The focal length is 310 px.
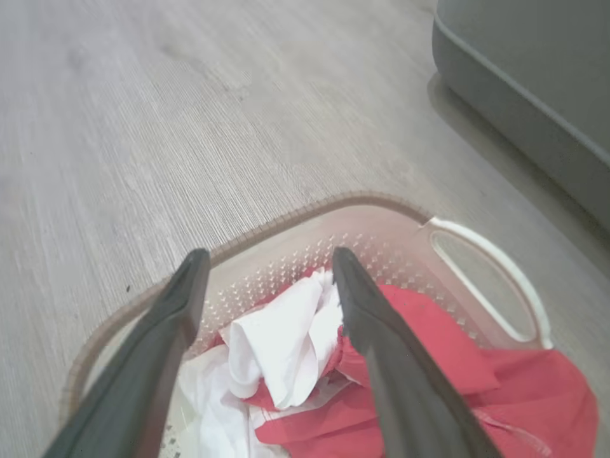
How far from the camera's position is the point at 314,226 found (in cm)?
26.8

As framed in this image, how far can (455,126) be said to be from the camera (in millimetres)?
529

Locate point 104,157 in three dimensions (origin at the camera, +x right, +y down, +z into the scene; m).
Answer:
(-0.305, -0.109, 0.441)

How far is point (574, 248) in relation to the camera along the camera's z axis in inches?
17.47

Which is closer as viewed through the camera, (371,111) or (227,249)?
(227,249)

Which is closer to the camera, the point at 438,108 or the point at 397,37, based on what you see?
the point at 438,108

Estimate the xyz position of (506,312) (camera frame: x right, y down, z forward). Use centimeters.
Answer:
(24.2, 10.0, 39.2)

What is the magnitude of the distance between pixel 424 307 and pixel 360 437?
115 mm

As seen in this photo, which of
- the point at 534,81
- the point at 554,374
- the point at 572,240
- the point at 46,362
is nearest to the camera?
the point at 554,374

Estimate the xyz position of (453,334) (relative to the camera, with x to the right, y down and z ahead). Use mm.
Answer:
(106, 76, 232)

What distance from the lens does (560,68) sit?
350 mm

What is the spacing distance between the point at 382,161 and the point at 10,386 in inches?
21.57

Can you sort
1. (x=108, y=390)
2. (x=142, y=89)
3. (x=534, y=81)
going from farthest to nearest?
(x=142, y=89)
(x=534, y=81)
(x=108, y=390)

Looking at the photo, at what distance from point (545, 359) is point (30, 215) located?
575 millimetres

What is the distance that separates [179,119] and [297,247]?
1.148ft

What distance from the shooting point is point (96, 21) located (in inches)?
23.17

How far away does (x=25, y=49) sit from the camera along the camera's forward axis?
0.533 m

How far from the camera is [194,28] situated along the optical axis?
1.965 feet

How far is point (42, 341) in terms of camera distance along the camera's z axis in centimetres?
32.6

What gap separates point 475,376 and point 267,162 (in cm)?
36.3

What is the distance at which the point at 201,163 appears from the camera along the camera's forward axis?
0.452 meters

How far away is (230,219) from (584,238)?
496 mm

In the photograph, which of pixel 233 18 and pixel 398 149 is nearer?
pixel 398 149
